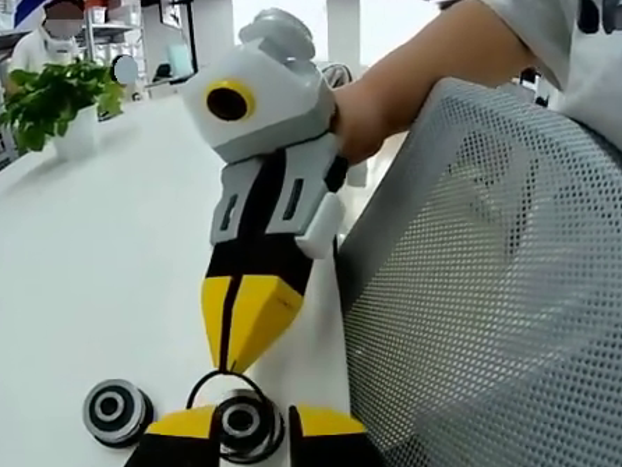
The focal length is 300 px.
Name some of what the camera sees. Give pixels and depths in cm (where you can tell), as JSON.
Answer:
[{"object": "metal wheel", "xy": [246, 424], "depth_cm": 12.5}, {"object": "thin black rubber ring", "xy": [204, 381]}]

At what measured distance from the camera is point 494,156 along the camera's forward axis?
0.162 m

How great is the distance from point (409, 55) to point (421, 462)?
1.002 ft

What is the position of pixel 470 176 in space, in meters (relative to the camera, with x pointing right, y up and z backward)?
(0.110, 0.042, -0.179)

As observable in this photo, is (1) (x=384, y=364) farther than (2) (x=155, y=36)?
No

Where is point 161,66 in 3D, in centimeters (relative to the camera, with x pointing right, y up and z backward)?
(-97.5, 121.7, -163.9)

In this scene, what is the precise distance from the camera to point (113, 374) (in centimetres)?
15.1

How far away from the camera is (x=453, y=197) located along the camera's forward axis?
191mm

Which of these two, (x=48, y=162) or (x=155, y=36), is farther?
(x=155, y=36)

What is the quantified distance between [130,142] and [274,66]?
2.208ft

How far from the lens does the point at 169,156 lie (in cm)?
50.6

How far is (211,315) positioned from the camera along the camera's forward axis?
0.441 ft

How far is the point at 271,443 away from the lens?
4.82 inches

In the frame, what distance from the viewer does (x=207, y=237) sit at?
0.288m

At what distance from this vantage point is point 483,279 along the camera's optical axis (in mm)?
153

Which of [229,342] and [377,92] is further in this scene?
[377,92]

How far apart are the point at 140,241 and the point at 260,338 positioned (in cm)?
22.4

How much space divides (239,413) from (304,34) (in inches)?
8.23
